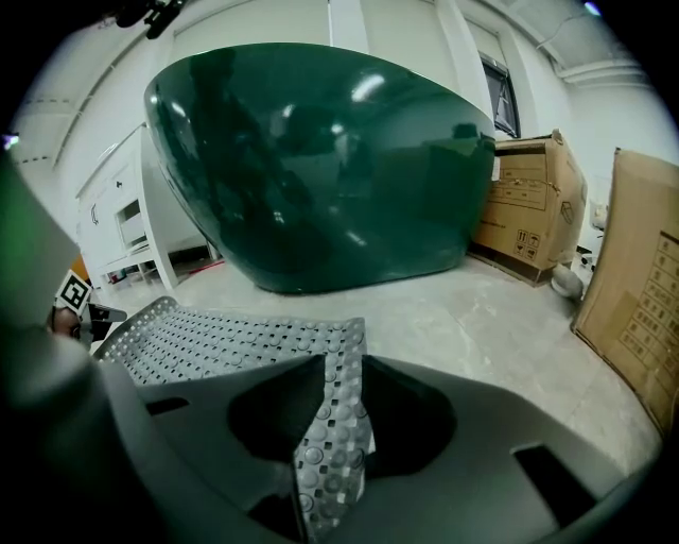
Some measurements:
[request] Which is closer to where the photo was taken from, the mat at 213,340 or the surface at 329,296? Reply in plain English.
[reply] Of the two, the mat at 213,340 and the surface at 329,296, the one nearest the camera is the mat at 213,340.
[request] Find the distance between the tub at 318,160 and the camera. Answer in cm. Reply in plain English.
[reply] Looking through the camera, the tub at 318,160 is about 25.6 cm away.
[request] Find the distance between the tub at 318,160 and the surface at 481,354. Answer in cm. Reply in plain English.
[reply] The distance separating the tub at 318,160 and the surface at 481,354 is roughly 46.0 cm.
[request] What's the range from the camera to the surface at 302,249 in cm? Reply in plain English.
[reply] Looking through the camera, the surface at 302,249 is about 35.6 cm away.
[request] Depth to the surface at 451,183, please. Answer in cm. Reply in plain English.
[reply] The range from the camera to the surface at 451,183 is 34.2 cm.
